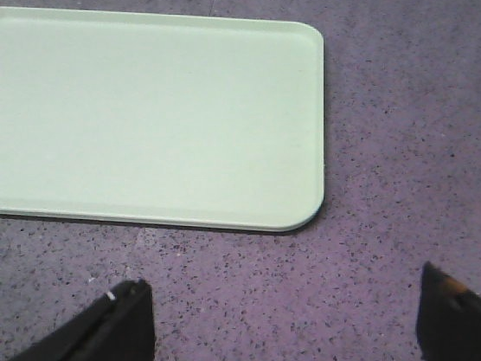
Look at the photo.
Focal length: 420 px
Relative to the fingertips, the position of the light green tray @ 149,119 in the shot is higher.
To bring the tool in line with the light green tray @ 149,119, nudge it left.
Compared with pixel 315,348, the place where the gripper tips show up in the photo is higher.
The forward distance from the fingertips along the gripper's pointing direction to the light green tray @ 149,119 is 0.273m.
